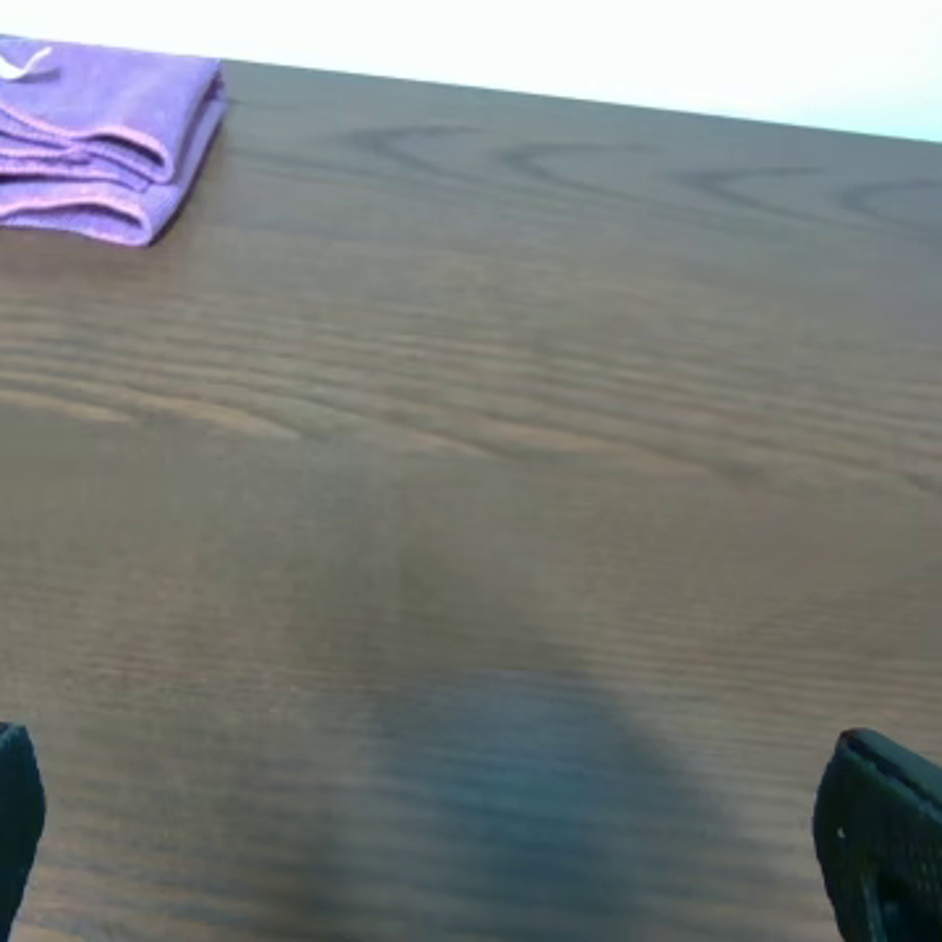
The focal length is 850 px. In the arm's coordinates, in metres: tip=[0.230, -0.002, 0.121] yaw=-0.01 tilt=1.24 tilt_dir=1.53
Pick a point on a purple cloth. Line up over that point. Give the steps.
Purple cloth: pixel (82, 139)
Going straight down, the gripper lands: below the image
Gap right in the image ~ -0.145 m
Gap up in the image ~ 0.328 m
Image right, in the arm's axes = (cos(yaw), sin(yaw)) = (cos(-0.01), sin(-0.01)) = (1.000, -0.010)
Image up, in the arm's axes = (-sin(yaw), cos(yaw)) = (0.010, 1.000)
Move = gap right * image right + gap up * image up = -0.145 * (1.000, -0.010) + 0.328 * (0.010, 1.000) = (-0.142, 0.329) m
New position = tip + move = (0.230, -0.002) + (-0.142, 0.329) = (0.088, 0.327) m
Distance to move = sqrt((-0.142)**2 + 0.329**2) = 0.358 m
Lined up already (within 0.02 m)? 0.358 >= 0.02, so no
